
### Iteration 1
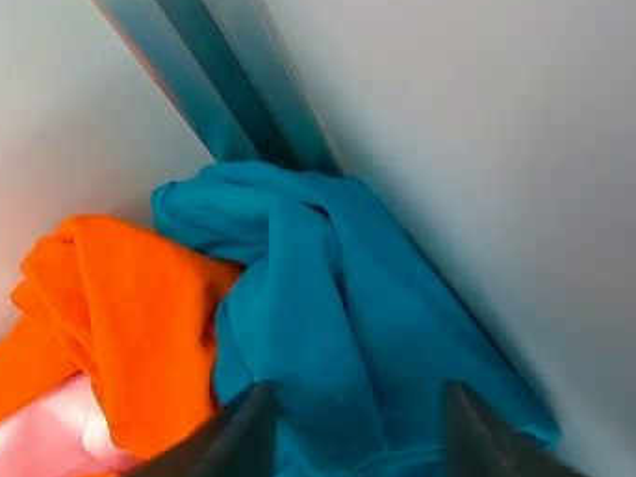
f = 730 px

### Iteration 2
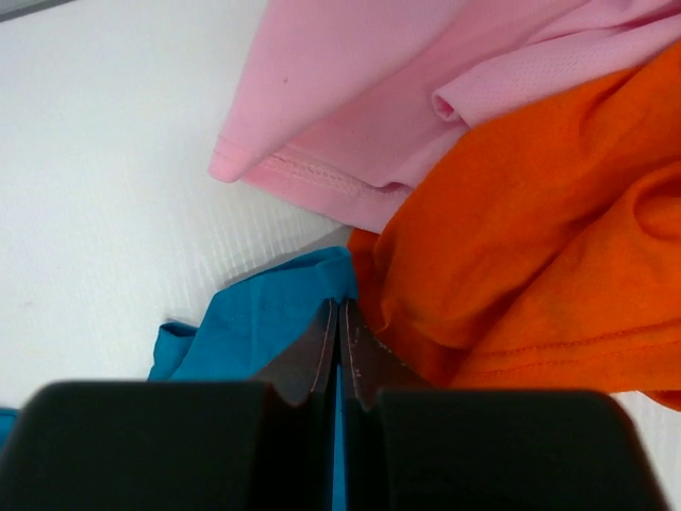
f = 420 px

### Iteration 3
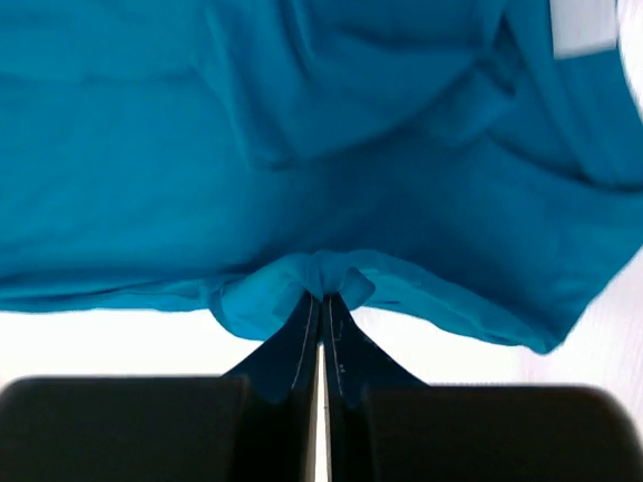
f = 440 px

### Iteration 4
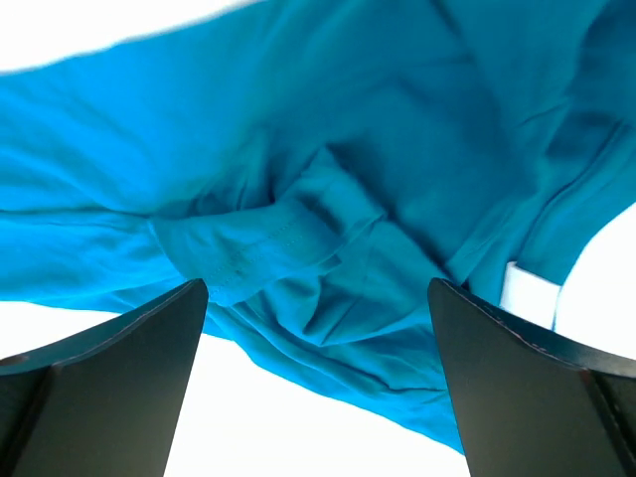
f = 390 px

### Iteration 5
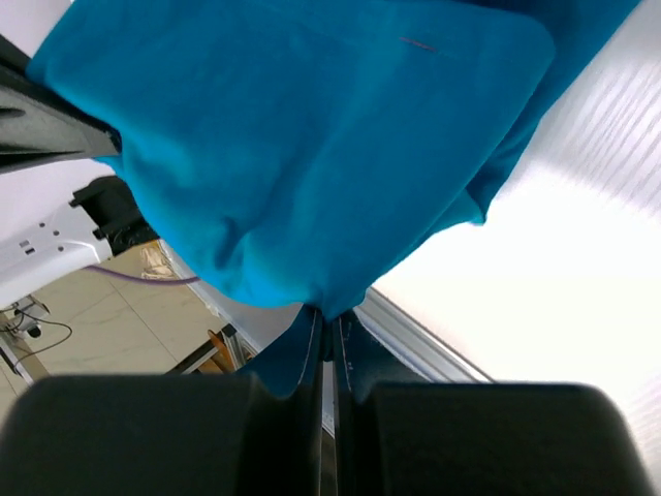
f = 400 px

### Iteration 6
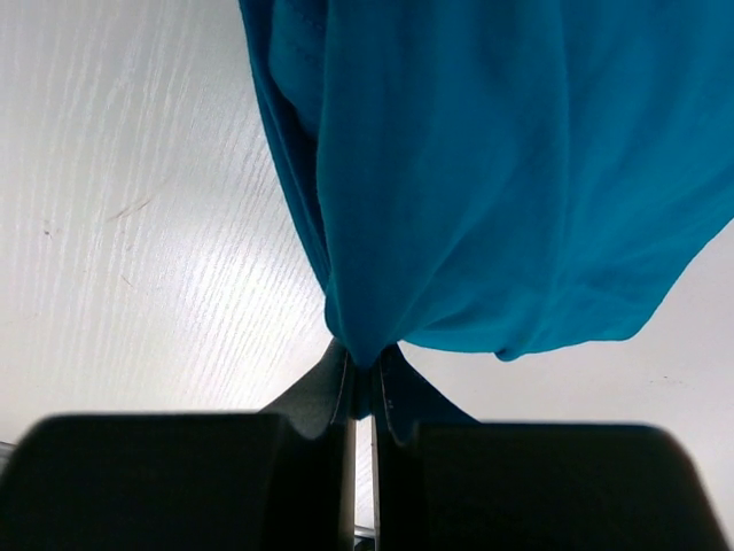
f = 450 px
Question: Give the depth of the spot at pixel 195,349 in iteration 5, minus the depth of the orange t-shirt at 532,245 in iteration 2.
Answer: 2.668 metres

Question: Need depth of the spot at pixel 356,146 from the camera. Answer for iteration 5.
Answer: ~0.145 metres

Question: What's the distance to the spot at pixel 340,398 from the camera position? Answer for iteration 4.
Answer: ~0.227 metres

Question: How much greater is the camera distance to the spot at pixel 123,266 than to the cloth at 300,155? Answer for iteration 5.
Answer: ~2.927 metres

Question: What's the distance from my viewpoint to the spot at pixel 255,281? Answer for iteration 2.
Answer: ~0.192 metres

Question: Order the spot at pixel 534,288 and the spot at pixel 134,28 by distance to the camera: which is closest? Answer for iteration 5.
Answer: the spot at pixel 134,28

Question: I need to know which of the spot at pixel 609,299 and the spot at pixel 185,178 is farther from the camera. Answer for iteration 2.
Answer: the spot at pixel 185,178

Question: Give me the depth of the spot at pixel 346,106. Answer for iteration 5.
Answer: ~0.149 metres

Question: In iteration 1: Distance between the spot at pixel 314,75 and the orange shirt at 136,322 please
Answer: ~0.073 metres

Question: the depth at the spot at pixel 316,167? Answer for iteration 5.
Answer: ~0.148 metres

